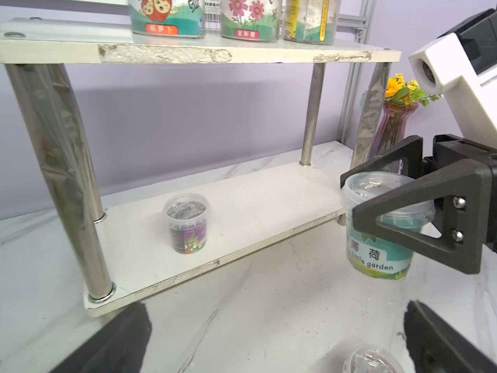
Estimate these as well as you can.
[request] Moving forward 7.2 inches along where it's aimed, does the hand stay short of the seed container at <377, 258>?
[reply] nope
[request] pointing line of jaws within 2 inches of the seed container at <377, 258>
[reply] nope
